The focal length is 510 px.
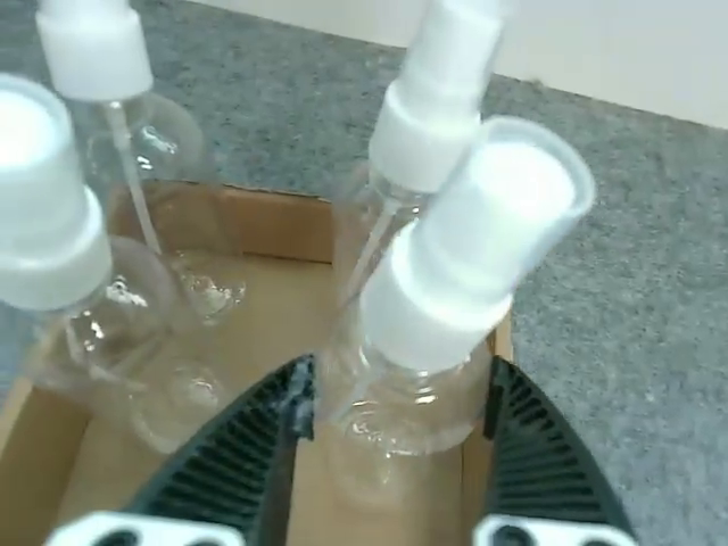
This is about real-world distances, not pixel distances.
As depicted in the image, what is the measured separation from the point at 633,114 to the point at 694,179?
51 mm

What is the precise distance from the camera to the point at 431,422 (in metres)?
0.120

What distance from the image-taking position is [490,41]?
101 millimetres

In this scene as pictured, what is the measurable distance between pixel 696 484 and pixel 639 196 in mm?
141

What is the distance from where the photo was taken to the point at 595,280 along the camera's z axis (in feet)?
0.782

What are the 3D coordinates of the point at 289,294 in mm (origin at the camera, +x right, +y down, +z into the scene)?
(-38, 9, 221)

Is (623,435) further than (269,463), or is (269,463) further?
(623,435)

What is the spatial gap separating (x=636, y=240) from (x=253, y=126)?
0.662ft

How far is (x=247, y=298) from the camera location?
0.218 m

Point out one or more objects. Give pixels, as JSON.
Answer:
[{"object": "held bottle", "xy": [415, 398]}]

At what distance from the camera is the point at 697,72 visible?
27.4 cm

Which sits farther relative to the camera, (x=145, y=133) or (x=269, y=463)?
(x=145, y=133)

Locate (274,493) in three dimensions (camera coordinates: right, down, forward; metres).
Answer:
(-0.018, 0.038, 0.090)

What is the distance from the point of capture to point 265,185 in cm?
25.0

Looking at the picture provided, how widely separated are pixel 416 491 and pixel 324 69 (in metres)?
0.228

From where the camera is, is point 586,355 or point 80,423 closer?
point 80,423

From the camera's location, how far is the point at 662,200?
0.874 feet

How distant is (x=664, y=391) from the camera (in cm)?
21.3
